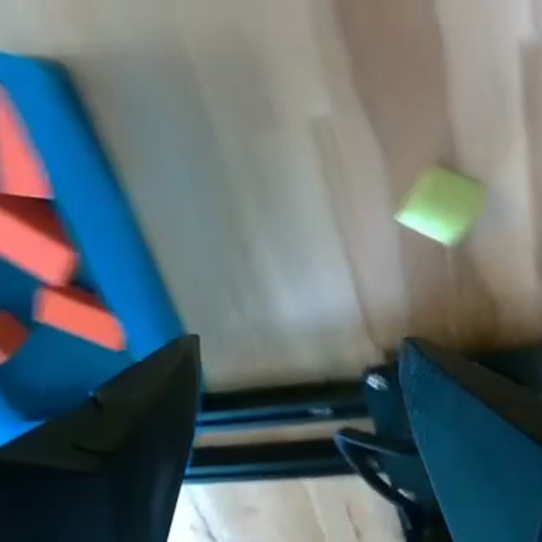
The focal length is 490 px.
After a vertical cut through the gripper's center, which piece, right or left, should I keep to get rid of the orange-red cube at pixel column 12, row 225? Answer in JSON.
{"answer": "right"}
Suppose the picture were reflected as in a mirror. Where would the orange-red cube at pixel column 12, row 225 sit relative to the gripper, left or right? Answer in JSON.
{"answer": "right"}
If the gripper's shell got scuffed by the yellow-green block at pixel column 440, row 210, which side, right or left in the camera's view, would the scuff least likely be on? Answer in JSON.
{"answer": "left"}
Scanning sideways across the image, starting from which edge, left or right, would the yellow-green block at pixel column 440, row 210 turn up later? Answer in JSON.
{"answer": "left"}
